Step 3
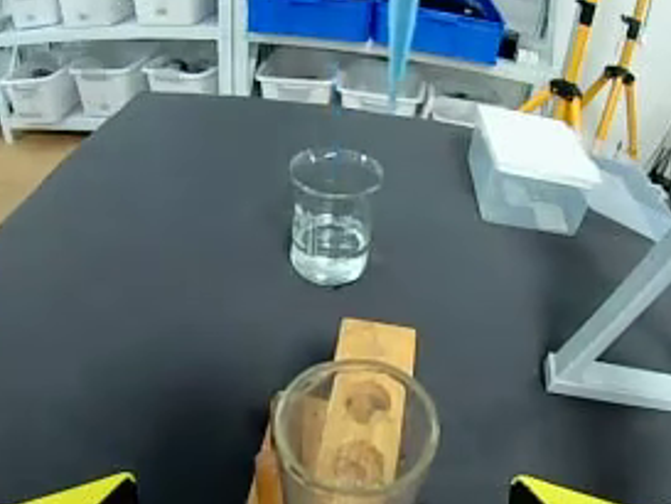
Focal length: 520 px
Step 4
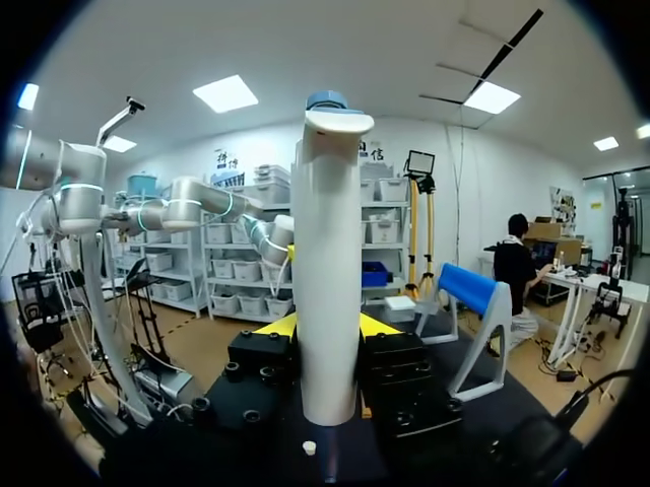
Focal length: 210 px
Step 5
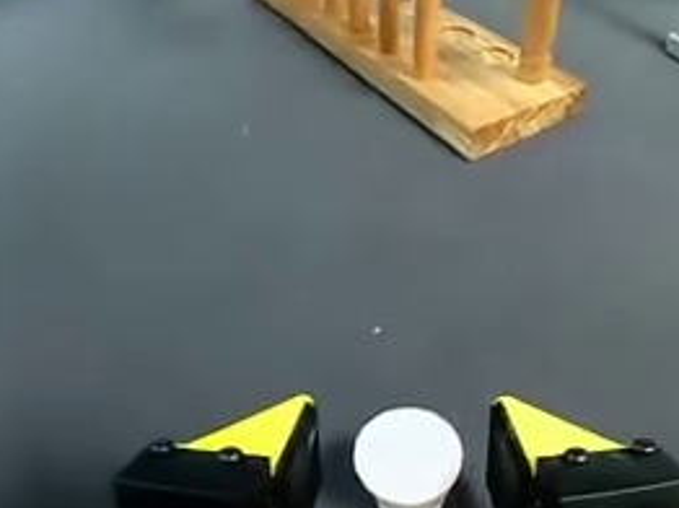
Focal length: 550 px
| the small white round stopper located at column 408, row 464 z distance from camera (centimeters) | 10.1 |
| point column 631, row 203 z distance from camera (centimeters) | 18.1 |
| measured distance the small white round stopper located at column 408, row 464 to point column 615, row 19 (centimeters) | 32.2 |
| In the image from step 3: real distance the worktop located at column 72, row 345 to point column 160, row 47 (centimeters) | 210.8 |
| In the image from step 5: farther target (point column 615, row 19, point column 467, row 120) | point column 615, row 19 |
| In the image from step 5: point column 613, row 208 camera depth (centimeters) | 17.9 |
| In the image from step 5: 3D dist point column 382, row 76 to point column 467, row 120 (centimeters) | 5.7 |
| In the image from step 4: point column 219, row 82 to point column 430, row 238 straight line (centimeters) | 276.2 |
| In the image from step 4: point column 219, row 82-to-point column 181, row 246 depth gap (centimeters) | 70.7 |
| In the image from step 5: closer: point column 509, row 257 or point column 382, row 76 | point column 509, row 257 |
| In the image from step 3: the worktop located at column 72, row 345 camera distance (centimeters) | 31.7 |
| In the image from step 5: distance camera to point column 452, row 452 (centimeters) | 10.2 |
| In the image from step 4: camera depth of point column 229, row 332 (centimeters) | 202.1 |
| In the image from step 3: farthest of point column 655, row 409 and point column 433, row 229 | point column 433, row 229 |
